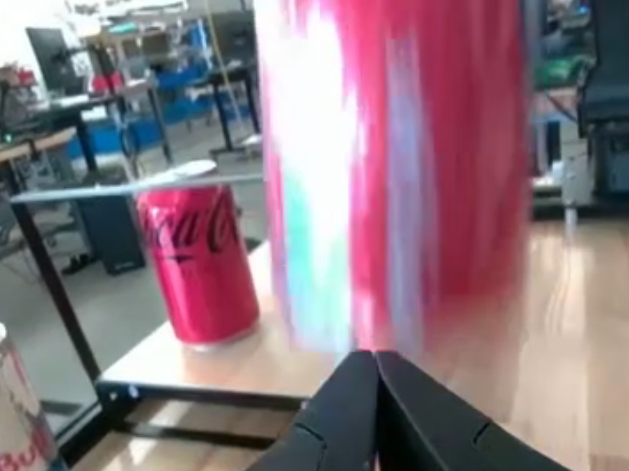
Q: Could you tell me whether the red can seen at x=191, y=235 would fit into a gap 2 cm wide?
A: No
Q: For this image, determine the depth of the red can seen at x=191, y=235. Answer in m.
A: 0.378 m
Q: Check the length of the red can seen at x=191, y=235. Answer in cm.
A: 11.3 cm
